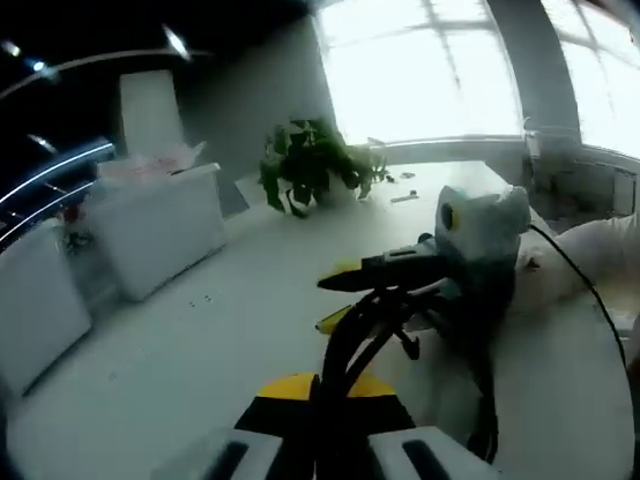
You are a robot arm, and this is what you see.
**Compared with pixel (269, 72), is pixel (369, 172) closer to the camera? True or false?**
True.

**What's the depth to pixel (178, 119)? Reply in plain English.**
The estimated depth of pixel (178, 119) from the camera is 2.35 meters.

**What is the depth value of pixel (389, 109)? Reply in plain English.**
Pixel (389, 109) has a depth from the camera of 1.94 meters.

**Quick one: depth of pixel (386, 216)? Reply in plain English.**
Pixel (386, 216) lies at roughly 0.61 meters from the camera.

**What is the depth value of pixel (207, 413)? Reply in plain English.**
The z-distance from the camera to pixel (207, 413) is 0.18 meters.

